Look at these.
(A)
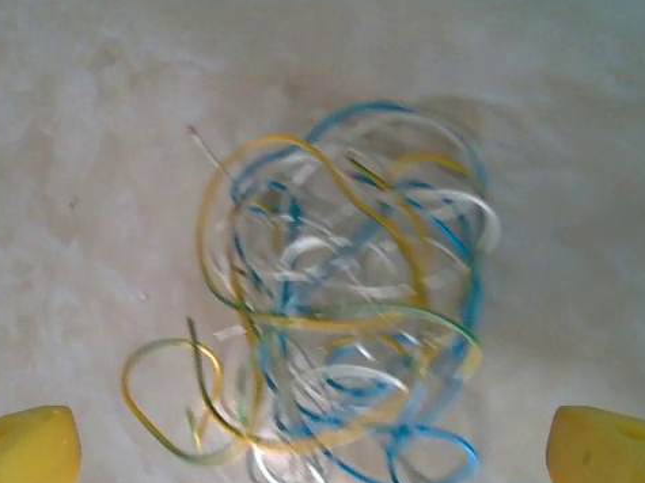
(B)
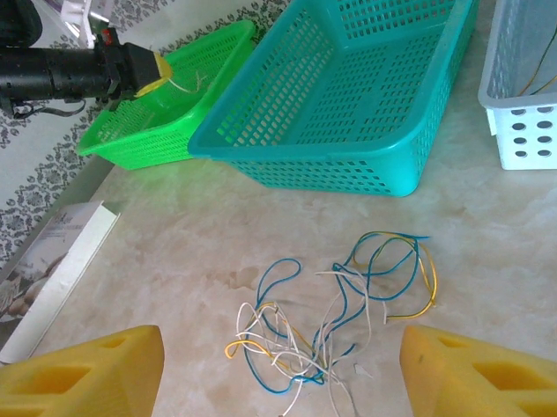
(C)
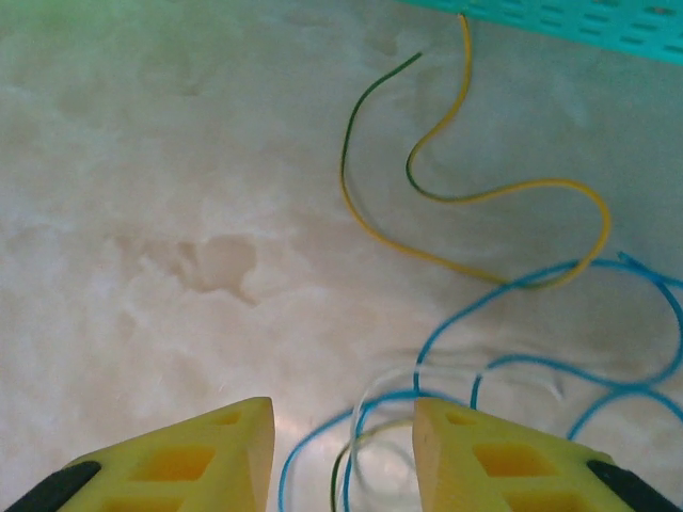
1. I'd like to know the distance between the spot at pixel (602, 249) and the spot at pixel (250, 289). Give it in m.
Roughly 0.129 m.
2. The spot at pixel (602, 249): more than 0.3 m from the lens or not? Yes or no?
No.
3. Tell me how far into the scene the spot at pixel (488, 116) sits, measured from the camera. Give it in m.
Roughly 0.143 m.
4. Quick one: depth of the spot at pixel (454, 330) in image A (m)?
Roughly 0.173 m.
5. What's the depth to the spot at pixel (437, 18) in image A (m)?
Roughly 0.184 m.
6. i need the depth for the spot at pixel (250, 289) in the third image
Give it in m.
Roughly 0.174 m.
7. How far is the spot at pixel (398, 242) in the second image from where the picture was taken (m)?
Roughly 0.303 m.
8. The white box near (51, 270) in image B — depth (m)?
Roughly 0.536 m.
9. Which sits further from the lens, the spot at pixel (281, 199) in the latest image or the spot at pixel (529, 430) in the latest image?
The spot at pixel (281, 199) in the latest image.
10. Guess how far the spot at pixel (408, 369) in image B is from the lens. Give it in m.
Roughly 0.089 m.
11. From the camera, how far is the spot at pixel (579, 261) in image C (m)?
Roughly 0.134 m.
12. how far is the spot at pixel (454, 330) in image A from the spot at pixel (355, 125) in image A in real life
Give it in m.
Roughly 0.079 m.
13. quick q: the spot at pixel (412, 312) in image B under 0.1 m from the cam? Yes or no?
No.
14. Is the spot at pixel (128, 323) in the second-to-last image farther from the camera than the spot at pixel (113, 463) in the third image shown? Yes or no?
Yes.
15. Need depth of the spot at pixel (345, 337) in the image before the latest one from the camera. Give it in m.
Roughly 0.276 m.
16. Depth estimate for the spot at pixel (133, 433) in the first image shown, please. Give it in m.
Roughly 0.210 m.
